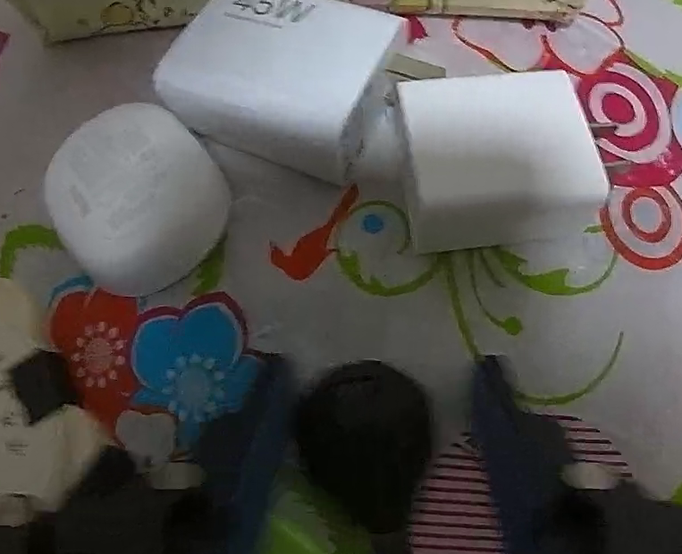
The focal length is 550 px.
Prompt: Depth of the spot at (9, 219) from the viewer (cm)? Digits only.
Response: 15

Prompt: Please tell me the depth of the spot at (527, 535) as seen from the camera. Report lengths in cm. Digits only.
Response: 7

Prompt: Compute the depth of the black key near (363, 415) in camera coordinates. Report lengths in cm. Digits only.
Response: 11

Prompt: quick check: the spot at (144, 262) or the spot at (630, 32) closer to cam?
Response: spot at (144, 262)

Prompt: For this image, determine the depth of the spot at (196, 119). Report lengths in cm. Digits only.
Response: 14

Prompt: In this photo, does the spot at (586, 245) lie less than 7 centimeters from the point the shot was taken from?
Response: No.

